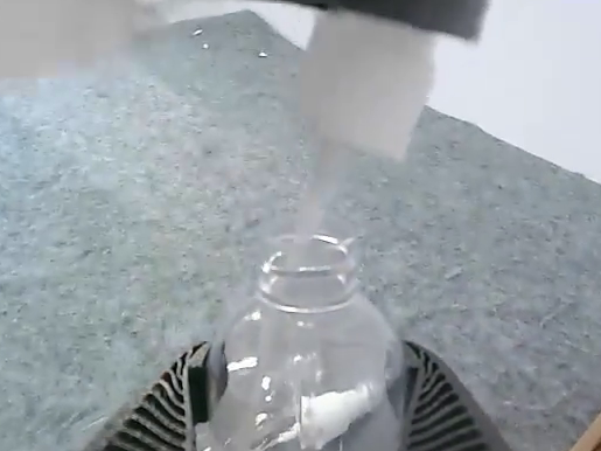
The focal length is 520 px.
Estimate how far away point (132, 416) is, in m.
0.094
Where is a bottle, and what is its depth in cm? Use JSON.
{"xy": [307, 374], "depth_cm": 11.3}
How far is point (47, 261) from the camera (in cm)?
30.6
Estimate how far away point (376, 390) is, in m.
0.113
